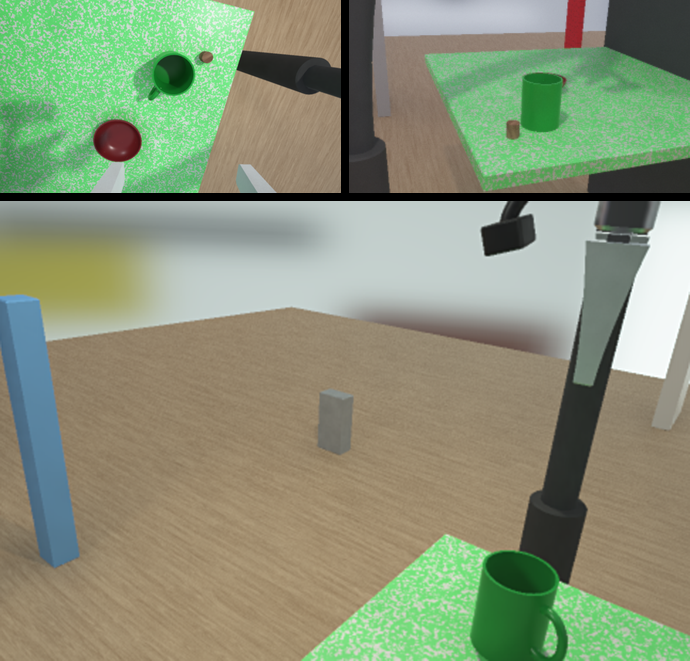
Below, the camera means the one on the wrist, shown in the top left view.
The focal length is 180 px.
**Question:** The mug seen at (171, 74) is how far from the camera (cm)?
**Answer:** 41.7 centimeters.

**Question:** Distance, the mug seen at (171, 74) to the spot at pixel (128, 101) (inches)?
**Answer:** 4.8 inches.

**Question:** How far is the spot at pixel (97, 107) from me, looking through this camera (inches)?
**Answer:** 17.0 inches.

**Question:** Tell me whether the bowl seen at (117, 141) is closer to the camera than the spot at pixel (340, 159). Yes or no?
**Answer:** Yes.

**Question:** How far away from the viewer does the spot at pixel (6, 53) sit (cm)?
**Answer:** 38.3 centimeters.

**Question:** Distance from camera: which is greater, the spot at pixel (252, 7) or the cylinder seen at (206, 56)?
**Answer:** The spot at pixel (252, 7).

